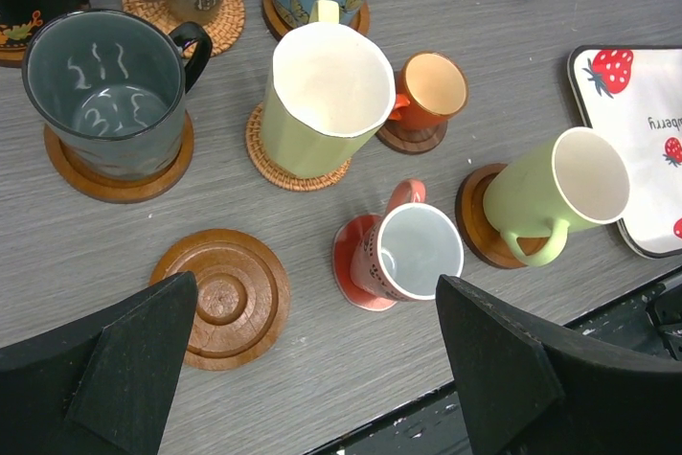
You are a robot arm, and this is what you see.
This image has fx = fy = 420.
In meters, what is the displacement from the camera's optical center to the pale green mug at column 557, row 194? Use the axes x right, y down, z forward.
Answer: (0.180, -0.027, 0.314)
